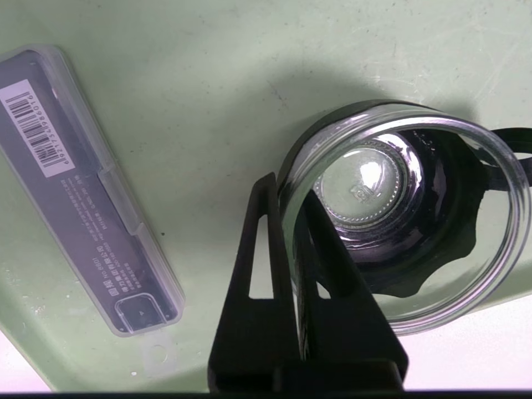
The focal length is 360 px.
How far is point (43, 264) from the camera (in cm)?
16.7
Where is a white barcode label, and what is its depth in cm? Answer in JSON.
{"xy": [35, 128], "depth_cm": 12.9}
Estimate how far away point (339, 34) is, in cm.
13.3
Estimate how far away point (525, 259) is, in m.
0.17
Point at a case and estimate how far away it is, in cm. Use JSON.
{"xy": [70, 188], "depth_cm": 13.8}
